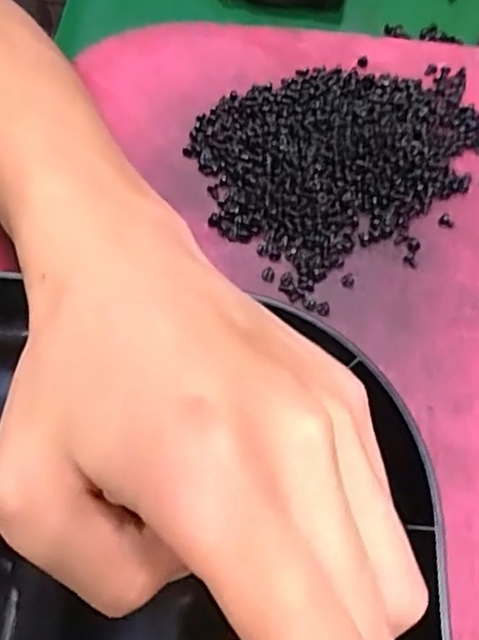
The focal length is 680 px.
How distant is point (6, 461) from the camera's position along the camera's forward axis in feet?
0.49

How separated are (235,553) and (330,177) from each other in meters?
0.20

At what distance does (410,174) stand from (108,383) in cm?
19.4

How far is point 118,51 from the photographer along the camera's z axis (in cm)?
32.0

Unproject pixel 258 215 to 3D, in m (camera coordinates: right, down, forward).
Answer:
(0.008, -0.044, 0.281)

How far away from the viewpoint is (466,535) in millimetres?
239

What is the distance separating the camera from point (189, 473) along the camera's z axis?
0.427ft

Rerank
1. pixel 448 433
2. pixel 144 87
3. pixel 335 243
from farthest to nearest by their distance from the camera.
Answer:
pixel 144 87, pixel 335 243, pixel 448 433

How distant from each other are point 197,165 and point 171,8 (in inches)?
4.41

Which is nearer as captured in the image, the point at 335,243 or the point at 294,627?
the point at 294,627

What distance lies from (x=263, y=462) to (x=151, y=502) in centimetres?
2.3

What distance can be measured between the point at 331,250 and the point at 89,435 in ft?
0.53

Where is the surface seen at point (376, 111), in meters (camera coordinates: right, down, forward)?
(0.061, -0.093, 0.300)

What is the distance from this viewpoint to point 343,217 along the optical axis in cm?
28.6

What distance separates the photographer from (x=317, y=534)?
0.13 m

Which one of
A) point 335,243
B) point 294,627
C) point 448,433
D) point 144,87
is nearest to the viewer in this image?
point 294,627

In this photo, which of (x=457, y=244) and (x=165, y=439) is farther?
(x=457, y=244)

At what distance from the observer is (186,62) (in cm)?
32.1

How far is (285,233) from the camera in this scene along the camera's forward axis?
0.921 ft

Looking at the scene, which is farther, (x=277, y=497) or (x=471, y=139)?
(x=471, y=139)

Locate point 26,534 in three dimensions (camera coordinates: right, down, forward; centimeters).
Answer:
(-4.6, 4.7, 14.9)

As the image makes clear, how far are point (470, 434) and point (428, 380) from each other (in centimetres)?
2.5

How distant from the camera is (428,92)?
319mm
